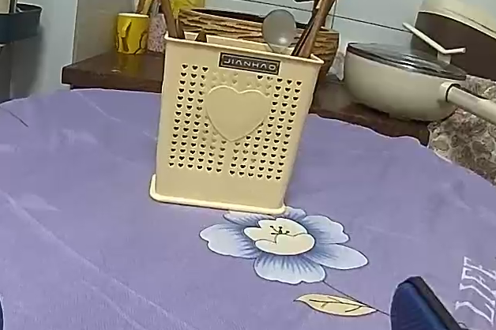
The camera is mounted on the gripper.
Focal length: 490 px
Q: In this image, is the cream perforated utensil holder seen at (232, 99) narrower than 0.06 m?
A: no
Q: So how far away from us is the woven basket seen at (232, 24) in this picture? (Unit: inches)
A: It's 38.1 in away.
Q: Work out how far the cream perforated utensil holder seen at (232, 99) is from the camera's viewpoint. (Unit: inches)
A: Depth: 16.7 in.
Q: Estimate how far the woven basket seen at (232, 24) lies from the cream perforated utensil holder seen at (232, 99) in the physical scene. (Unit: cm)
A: About 58.1 cm apart.
